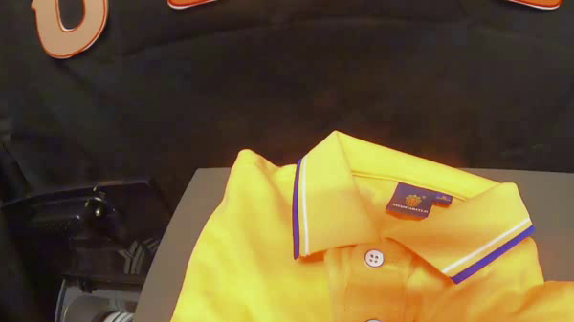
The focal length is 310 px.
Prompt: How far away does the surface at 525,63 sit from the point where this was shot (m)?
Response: It's 0.466 m away.

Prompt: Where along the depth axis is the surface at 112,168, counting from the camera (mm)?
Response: The depth is 797 mm.

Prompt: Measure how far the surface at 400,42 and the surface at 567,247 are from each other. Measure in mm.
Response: approx 466 mm

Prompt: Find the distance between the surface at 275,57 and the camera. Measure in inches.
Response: I'd estimate 21.6 in.

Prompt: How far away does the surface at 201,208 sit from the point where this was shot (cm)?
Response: It's about 25.4 cm away.

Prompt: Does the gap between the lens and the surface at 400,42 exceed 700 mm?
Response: Nope

